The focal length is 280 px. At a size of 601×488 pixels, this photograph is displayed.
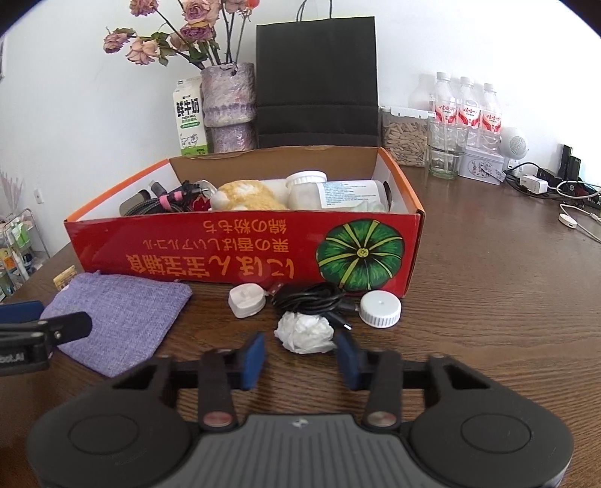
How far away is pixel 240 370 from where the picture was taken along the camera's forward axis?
89 mm

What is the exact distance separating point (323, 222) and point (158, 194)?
0.204 meters

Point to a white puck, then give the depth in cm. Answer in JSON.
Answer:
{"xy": [247, 300], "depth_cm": 19.6}

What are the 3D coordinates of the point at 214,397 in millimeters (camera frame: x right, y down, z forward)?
(-23, 33, 65)

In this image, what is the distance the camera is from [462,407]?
54 millimetres

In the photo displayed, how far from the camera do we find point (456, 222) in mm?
309

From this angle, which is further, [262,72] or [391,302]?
[262,72]

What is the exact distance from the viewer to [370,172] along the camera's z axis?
1.183 feet

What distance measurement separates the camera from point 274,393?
0.146 metres

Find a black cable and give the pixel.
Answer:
(312, 300)

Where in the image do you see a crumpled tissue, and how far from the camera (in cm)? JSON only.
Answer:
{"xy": [305, 332], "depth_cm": 16.0}

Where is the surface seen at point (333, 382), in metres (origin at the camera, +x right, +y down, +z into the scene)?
(0.018, 0.063, 0.150)

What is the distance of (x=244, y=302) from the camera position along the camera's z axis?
19.5 centimetres

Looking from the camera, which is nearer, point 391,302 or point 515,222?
point 391,302

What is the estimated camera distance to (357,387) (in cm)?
9.2

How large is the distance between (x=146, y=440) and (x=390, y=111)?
0.578 metres

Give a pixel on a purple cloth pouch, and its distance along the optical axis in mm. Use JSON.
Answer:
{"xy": [117, 315], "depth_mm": 188}

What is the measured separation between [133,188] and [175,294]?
20.4 cm

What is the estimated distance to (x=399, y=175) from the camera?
226mm

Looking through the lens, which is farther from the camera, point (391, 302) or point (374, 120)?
point (374, 120)

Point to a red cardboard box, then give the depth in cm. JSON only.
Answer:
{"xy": [225, 248], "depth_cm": 19.3}

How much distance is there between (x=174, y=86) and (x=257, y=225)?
719 millimetres

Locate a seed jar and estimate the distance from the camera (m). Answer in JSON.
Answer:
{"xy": [404, 137], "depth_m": 0.494}
